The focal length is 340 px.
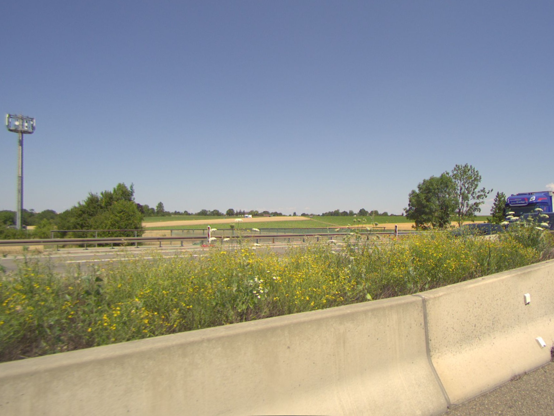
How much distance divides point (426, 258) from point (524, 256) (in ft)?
5.10

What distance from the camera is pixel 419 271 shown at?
3911 millimetres

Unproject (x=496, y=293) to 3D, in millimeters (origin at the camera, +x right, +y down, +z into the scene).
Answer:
(2227, 829, 3354)

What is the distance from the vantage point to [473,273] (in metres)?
3.99

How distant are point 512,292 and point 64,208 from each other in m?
61.7

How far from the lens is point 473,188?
40.3 meters

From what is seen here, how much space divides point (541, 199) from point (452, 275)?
30.4 m

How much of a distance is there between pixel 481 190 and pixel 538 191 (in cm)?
1241

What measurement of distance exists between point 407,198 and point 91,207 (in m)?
35.9

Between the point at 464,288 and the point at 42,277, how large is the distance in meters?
10.1

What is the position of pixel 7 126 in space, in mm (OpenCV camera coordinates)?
(-53951, -15714, 71136)

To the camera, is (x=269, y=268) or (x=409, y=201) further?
(x=409, y=201)

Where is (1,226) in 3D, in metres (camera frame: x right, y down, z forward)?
(-52.63, 3.46, 67.71)

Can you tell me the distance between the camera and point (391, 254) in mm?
3853

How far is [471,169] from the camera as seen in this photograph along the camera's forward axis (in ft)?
130

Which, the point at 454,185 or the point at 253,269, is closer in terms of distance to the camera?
the point at 253,269

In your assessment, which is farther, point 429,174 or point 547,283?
point 429,174

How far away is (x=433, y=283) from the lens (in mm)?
3211

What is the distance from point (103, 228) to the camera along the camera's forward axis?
33.3 meters

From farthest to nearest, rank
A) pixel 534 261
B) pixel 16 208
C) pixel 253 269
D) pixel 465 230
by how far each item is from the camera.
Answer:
1. pixel 16 208
2. pixel 465 230
3. pixel 534 261
4. pixel 253 269

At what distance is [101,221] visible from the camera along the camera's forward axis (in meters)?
33.8

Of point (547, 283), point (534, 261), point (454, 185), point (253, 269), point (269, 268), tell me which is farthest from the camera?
point (454, 185)

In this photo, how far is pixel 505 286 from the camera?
137 inches
